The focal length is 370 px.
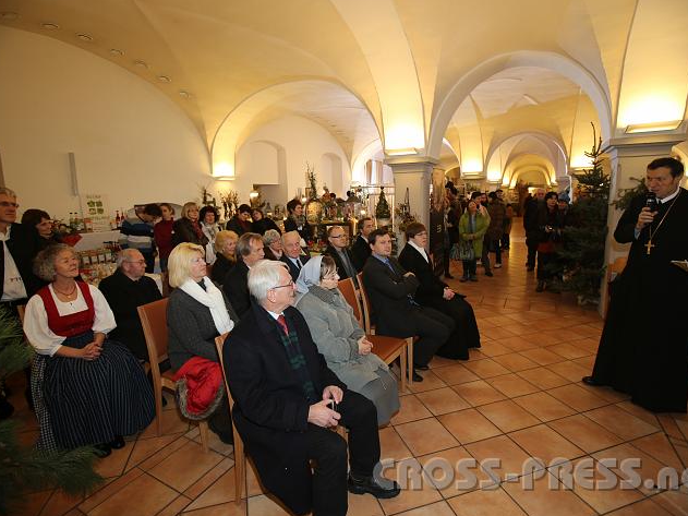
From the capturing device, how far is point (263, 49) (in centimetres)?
687

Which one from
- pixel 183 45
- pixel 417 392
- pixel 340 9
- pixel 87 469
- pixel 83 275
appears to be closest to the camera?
pixel 87 469

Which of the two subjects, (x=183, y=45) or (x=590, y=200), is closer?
(x=590, y=200)

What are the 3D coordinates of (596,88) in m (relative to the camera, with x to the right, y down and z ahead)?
(3.58, -2.39, 5.27)

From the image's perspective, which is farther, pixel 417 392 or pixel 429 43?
pixel 429 43

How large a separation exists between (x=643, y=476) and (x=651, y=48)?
15.4 feet

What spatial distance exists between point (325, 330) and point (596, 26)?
17.1 ft

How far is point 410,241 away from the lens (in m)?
4.18

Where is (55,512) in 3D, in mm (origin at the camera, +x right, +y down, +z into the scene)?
(-1696, 1492, 2206)

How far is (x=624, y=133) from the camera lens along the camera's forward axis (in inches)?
191

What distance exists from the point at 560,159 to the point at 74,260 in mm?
18255

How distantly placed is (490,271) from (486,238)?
86 centimetres

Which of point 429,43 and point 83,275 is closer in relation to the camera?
point 83,275

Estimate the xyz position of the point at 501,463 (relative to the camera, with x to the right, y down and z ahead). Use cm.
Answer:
(104, 135, 247)

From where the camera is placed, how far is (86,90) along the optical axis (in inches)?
287

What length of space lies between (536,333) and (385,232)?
2.61m

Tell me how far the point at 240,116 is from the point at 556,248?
7.89 metres

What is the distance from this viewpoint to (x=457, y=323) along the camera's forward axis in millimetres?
3952

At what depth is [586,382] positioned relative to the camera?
11.2 ft

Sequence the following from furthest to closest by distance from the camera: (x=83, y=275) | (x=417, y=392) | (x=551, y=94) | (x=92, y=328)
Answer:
(x=551, y=94)
(x=83, y=275)
(x=417, y=392)
(x=92, y=328)

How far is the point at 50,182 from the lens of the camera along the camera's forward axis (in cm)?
679

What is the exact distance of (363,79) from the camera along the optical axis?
22.2 feet

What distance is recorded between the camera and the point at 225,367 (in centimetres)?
193
